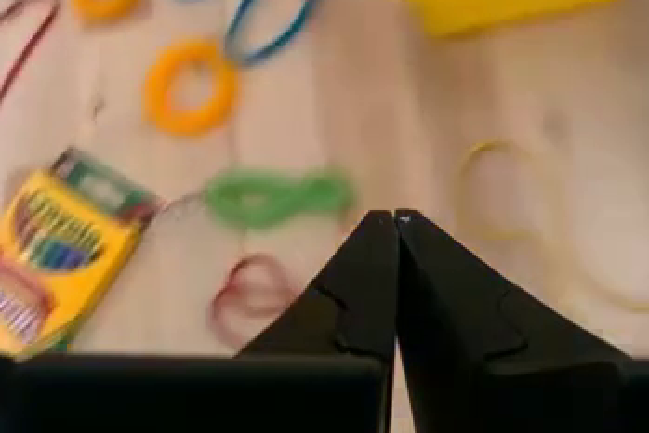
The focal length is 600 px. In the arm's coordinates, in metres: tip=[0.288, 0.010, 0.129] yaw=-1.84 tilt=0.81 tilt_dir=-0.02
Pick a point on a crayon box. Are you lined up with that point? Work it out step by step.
Crayon box: pixel (45, 255)
Going straight down, the gripper lands at: (455, 324)
Offset right in the picture: about -0.189 m
Offset up in the picture: about 0.034 m
Picture right, in the arm's axes = (cos(yaw), sin(yaw)) = (cos(-1.84), sin(-1.84)) = (-0.266, -0.964)
Picture up, in the arm's axes = (-sin(yaw), cos(yaw)) = (0.964, -0.266)
Move = offset right * picture right + offset up * picture up = -0.189 * (-0.266, -0.964) + 0.034 * (0.964, -0.266) = (0.083, 0.173) m
Target = tip + move = (0.288, 0.010) + (0.083, 0.173) = (0.371, 0.183) m
Length of the move = sqrt(0.083^2 + 0.173^2) = 0.192 m
Lined up (within 0.02 m)? 0.192 >= 0.02, so no
